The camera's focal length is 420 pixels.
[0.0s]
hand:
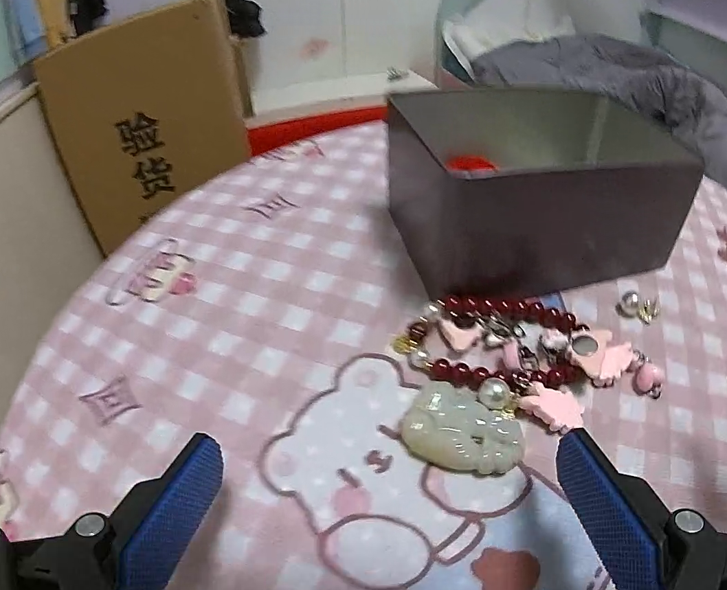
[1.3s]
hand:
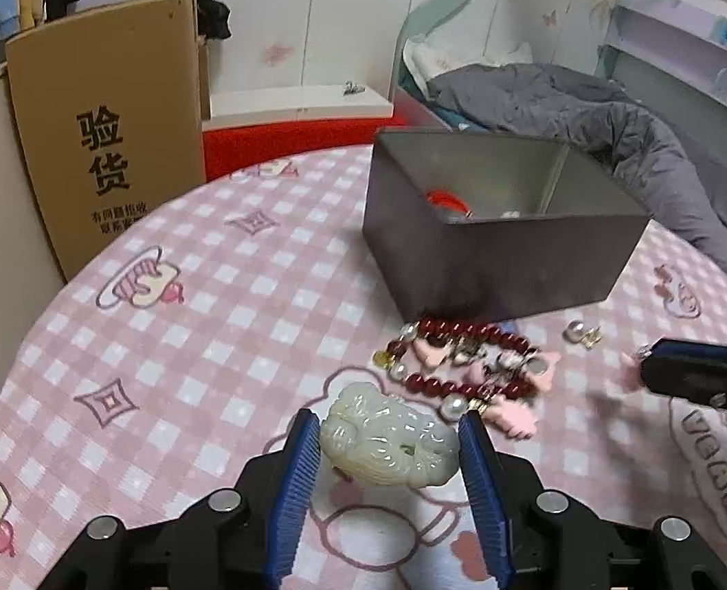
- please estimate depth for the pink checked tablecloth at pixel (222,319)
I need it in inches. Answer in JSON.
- {"answer_in": 8.0}
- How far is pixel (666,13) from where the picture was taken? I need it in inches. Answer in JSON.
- {"answer_in": 50.4}
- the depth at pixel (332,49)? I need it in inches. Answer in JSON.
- {"answer_in": 58.4}
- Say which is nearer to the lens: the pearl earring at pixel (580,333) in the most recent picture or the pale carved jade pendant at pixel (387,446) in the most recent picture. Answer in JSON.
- {"answer": "pale carved jade pendant"}
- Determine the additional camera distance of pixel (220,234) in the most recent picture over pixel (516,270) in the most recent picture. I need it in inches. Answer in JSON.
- {"answer_in": 2.3}
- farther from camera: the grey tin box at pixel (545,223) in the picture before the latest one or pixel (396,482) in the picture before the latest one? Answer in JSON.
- {"answer": "grey tin box at pixel (545,223) in the picture before the latest one"}
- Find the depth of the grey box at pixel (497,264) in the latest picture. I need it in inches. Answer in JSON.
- {"answer_in": 7.4}
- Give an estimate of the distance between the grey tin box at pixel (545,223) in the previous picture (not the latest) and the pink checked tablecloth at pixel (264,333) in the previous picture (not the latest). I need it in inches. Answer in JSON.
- {"answer_in": 4.9}
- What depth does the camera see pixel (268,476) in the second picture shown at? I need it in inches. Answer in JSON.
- {"answer_in": 3.5}
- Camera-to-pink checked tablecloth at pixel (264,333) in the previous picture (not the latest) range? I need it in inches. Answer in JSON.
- {"answer_in": 7.1}
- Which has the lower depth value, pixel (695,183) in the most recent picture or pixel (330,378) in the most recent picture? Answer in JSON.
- {"answer": "pixel (330,378) in the most recent picture"}
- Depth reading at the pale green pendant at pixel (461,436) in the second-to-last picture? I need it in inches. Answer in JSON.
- {"answer_in": 5.2}
